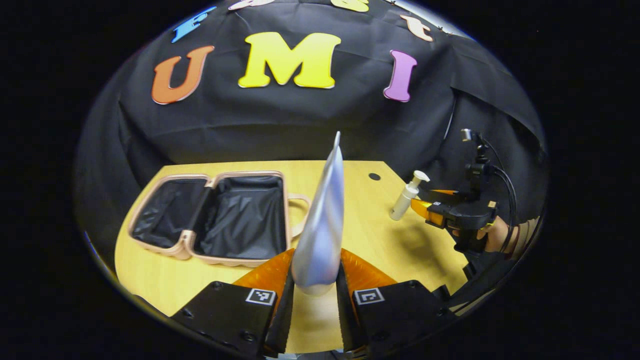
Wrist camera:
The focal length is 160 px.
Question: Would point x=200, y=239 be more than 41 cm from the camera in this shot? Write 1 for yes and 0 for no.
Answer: 0

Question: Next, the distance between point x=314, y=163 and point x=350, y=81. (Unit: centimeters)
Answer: Around 40.1 cm.

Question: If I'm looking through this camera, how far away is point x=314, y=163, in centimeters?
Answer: The camera is 64.9 cm from point x=314, y=163.

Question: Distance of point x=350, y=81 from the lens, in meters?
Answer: Looks like 0.458 m.

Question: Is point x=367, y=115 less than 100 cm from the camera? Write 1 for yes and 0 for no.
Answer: 1

